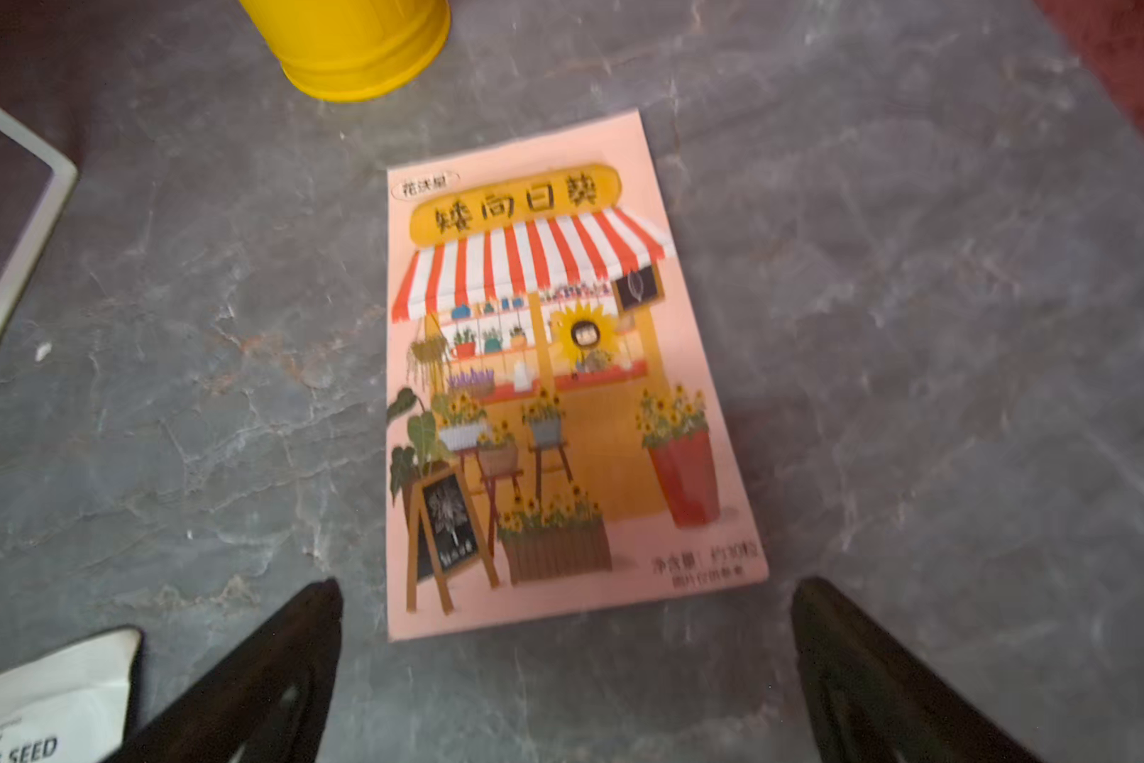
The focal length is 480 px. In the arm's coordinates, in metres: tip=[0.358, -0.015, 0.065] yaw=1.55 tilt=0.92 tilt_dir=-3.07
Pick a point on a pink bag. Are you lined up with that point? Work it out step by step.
Pink bag: at (548, 391)
Going straight down, the gripper lands at: (583, 603)
Offset right in the image ~ -0.010 m
Offset up in the image ~ 0.062 m
Image right, in the arm's axes = (cos(yaw), sin(yaw)) = (cos(1.55), sin(1.55)) = (0.021, 1.000)
Image up, in the arm's axes = (-sin(yaw), cos(yaw)) = (-1.000, 0.021)
Move = offset right * image right + offset up * image up = -0.010 * (0.021, 1.000) + 0.062 * (-1.000, 0.021) = (-0.062, -0.009) m
Goal = tip + move = (0.358, -0.015) + (-0.062, -0.009) = (0.296, -0.024) m
Length of the move = sqrt((-0.062)**2 + (-0.009)**2) = 0.063 m
Lined up (within 0.02 m)? 0.063 >= 0.02, so no
